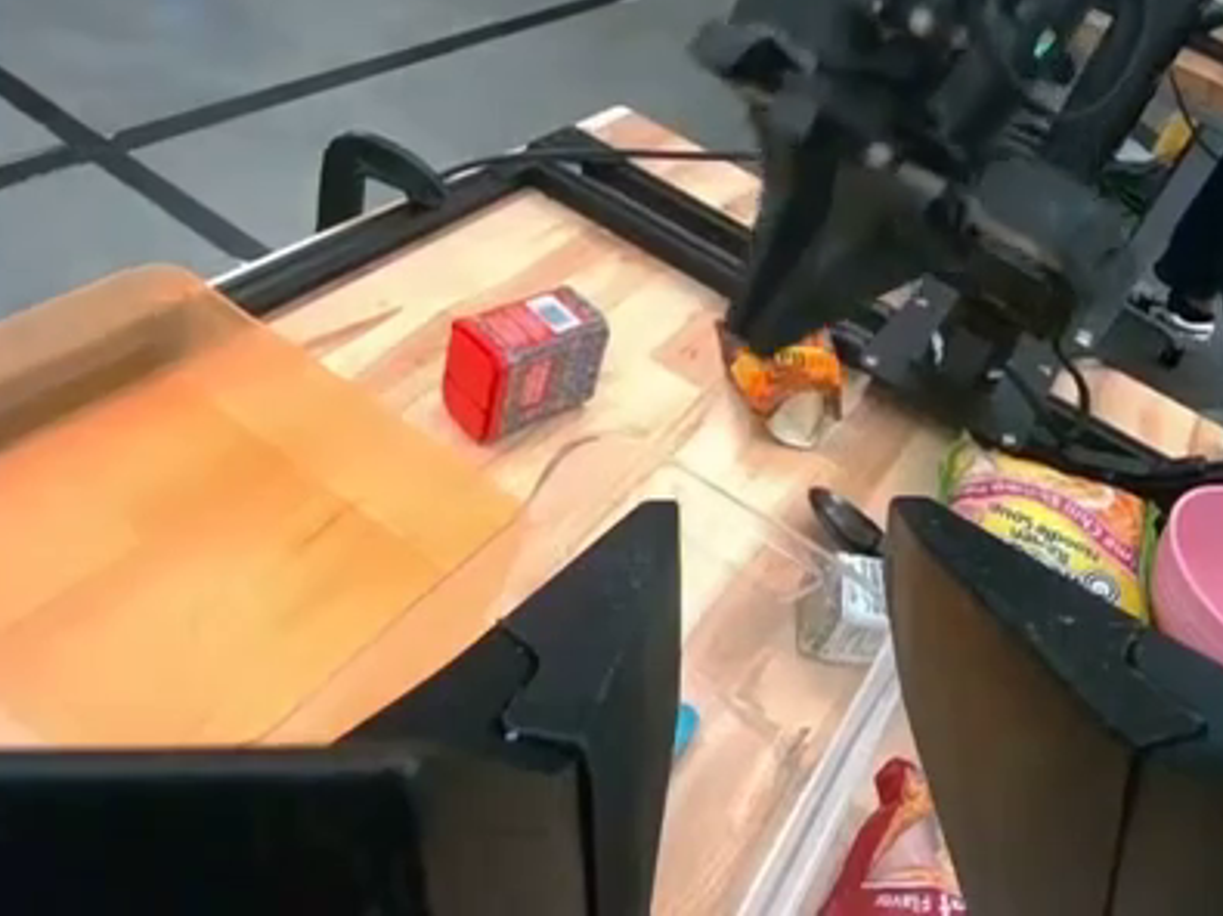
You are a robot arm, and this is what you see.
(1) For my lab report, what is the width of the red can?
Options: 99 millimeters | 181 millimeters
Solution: 99 millimeters
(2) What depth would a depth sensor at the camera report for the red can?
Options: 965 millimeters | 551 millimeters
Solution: 551 millimeters
